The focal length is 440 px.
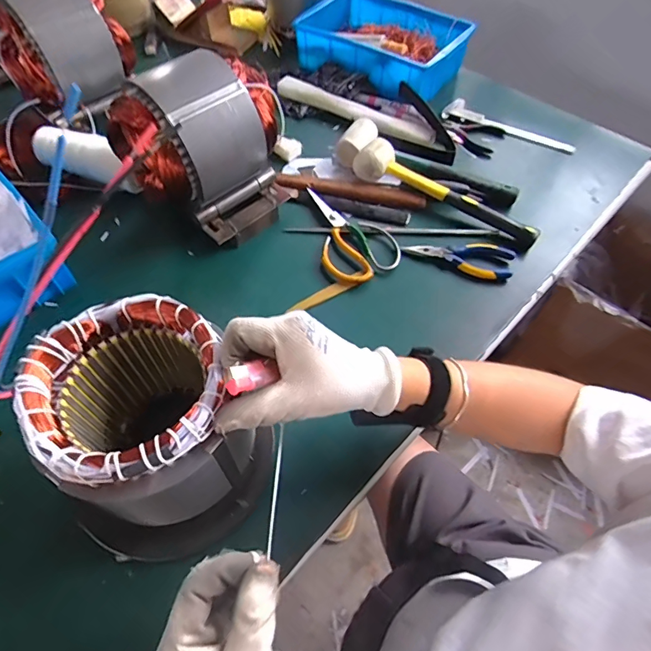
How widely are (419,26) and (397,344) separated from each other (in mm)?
694

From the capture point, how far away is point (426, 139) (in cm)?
75.4

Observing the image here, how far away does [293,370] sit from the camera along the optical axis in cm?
30.8

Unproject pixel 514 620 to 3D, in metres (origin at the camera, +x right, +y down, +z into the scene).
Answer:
(0.121, 0.188, 0.278)

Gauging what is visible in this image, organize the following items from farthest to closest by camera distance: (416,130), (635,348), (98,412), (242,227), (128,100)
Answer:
(635,348) > (416,130) > (242,227) > (128,100) > (98,412)

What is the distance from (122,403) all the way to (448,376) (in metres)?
0.30

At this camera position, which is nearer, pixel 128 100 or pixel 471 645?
pixel 471 645

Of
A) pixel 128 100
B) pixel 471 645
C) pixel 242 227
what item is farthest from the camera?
pixel 242 227

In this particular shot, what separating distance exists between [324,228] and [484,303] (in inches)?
9.66

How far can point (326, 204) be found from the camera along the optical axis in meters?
0.65

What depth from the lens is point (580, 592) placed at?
26.6 cm

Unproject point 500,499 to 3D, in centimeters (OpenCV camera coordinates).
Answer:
(48.4, 48.3, 120.9)

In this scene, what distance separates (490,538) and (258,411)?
0.41 m

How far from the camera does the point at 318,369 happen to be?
0.31 meters

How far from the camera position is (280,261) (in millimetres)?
598

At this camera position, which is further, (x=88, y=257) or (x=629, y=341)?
(x=629, y=341)

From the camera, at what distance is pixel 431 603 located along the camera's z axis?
46.0 cm

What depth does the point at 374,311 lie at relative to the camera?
57.3 centimetres

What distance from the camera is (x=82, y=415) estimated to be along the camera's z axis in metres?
0.36

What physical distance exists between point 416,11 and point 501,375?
2.760 ft

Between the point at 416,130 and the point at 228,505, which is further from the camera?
the point at 416,130

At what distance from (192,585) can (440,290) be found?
0.45m

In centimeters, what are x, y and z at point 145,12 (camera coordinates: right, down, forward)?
(-39.1, -67.8, 94.6)
